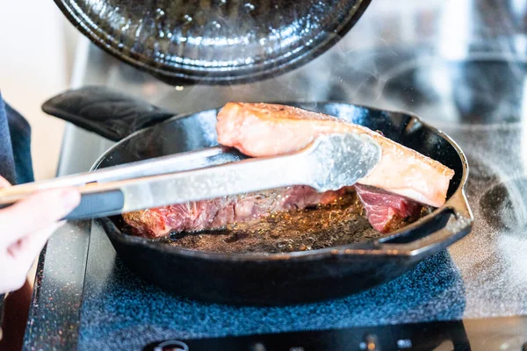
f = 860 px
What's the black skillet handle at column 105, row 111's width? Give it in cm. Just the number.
4.5
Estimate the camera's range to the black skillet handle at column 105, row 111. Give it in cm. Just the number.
85.3
